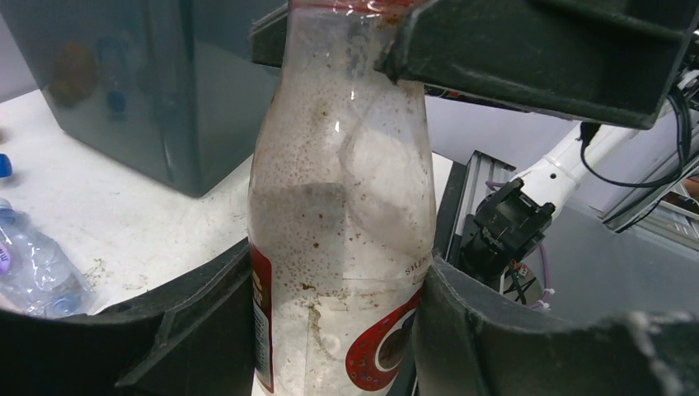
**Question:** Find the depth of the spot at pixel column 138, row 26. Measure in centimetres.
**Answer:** about 33.3 cm

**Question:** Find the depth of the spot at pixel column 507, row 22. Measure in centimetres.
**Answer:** about 7.9 cm

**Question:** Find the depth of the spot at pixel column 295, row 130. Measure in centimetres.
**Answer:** about 8.8 cm

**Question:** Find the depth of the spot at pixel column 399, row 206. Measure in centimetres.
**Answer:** about 9.3 cm

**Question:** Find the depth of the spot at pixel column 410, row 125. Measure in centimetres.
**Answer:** about 9.1 cm

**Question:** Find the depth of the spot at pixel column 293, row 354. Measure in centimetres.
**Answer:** about 10.9 cm

